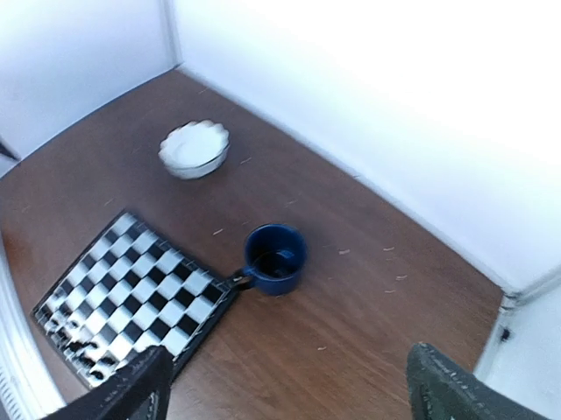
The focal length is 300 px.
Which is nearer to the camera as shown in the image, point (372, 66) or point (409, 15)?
point (409, 15)

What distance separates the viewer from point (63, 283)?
1.385ft

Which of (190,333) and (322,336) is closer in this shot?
(190,333)

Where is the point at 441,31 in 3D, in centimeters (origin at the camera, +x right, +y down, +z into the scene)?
(23.2, -26.1, 34.6)

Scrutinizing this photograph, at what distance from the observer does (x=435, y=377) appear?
75 mm

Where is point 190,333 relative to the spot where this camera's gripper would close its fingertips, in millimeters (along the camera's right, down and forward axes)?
(-143, 134, 312)

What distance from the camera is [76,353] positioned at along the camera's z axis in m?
0.357

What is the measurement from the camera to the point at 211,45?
70.8cm

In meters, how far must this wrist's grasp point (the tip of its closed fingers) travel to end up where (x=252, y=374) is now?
0.357

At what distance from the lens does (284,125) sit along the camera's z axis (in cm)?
71.2

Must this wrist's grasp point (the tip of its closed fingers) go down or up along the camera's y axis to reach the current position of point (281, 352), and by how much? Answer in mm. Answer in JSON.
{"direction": "down", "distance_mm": 163}

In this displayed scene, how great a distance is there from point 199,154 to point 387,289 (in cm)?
46.8

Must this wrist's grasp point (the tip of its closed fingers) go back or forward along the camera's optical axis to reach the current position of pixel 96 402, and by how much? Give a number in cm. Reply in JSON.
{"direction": "back", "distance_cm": 3.8}

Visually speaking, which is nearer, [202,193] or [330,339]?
[330,339]

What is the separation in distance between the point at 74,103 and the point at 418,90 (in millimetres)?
898

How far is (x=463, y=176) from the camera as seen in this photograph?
18.31 inches

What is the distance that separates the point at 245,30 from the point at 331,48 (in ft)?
0.776

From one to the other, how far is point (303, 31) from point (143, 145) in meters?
0.452

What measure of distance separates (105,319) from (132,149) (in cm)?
41.9

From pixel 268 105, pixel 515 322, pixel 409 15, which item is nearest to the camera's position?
pixel 409 15

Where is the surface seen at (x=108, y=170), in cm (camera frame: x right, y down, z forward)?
(-41.1, -8.8, 60.6)

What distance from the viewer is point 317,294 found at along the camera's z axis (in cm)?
47.4

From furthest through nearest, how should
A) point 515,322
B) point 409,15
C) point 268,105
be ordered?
point 268,105, point 515,322, point 409,15

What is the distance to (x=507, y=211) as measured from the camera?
0.432m

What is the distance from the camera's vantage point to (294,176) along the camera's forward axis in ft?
2.047

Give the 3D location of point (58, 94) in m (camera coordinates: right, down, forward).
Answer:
(-0.650, -0.326, 0.638)

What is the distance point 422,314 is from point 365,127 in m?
0.368
